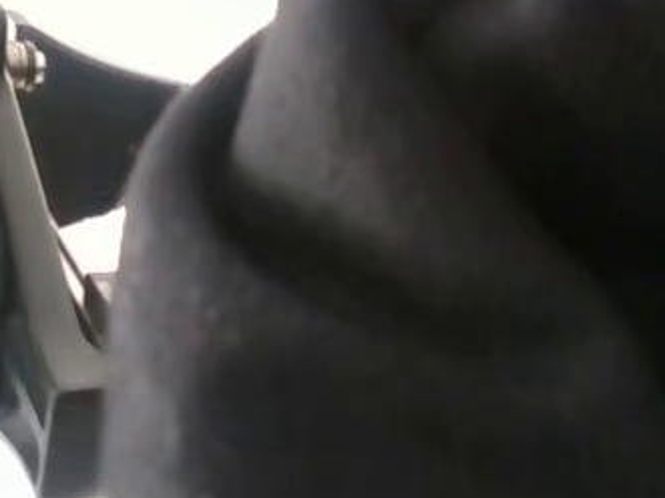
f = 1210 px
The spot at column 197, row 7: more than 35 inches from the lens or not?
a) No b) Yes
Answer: a
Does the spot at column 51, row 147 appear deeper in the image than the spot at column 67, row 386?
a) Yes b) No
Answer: a
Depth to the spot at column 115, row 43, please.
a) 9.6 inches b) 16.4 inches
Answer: b
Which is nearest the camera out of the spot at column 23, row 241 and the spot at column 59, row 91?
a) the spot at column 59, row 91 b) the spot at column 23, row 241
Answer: b
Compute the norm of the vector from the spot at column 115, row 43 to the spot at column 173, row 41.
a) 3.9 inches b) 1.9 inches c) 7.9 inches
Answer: b
